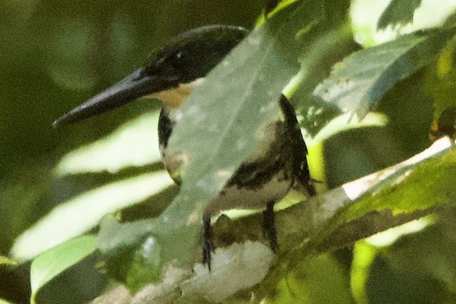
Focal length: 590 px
Question: i need the depth for the green kingfisher at (x=172, y=94)
Answer: 20.4 centimeters

Question: i need the depth for the spot at pixel (x=32, y=3)
Answer: 25.1 centimeters

Question: i need the depth for the spot at pixel (x=411, y=272)
Answer: 23.6 centimeters

Question: i need the depth for the spot at pixel (x=442, y=271)
Answer: 22.8 centimeters

Question: i need the depth for the spot at pixel (x=371, y=263)
Answer: 23.8 centimeters

Question: Distance, the spot at pixel (x=442, y=271) to the green kingfisher at (x=172, y=94)?
Answer: 12.6 centimeters

Question: What is the true 3D distance from the spot at pixel (x=32, y=3) to the spot at pixel (x=371, y=263)?
Answer: 17.8 centimeters

